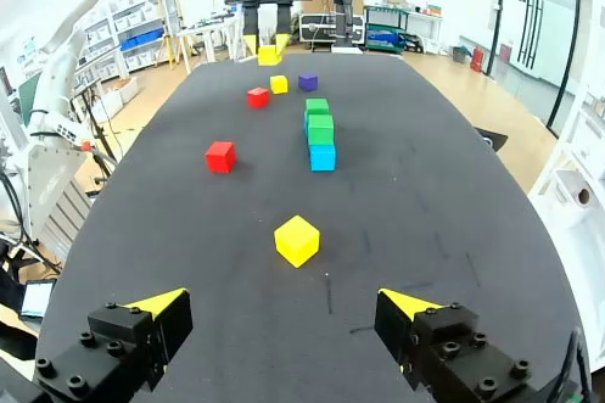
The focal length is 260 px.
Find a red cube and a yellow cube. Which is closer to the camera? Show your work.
Red cube: at (220, 156), depth ≈ 32.0 cm
Yellow cube: at (297, 239), depth ≈ 22.4 cm
Comparison: 22.4 < 32.0
Closer: yellow cube
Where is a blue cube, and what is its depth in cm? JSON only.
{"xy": [321, 154], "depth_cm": 31.5}
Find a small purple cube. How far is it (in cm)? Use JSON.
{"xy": [307, 80], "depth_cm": 49.5}
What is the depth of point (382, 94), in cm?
48.8
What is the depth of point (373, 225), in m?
0.265
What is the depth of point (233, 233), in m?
0.271
